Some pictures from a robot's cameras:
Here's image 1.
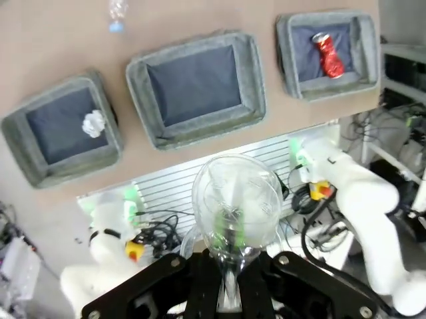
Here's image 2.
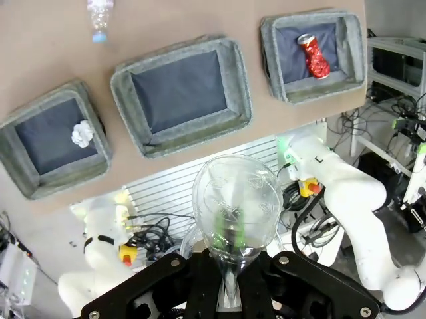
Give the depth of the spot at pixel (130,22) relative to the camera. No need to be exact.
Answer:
45 cm
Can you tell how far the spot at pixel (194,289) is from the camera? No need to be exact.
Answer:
9 cm
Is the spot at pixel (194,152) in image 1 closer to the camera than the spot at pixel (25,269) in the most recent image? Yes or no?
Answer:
Yes
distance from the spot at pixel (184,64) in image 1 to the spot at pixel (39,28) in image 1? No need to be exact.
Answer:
38 cm
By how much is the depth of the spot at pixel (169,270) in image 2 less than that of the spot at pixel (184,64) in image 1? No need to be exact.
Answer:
43 cm
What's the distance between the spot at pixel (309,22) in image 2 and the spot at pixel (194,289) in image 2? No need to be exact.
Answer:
66 cm
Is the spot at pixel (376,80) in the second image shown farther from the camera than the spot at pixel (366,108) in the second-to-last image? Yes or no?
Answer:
Yes
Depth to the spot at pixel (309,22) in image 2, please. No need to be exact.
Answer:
53 cm
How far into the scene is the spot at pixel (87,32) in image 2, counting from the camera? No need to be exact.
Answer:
43 cm
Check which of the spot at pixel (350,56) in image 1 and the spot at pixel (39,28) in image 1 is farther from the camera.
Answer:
The spot at pixel (350,56) in image 1
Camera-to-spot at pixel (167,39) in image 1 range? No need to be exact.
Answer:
49 cm
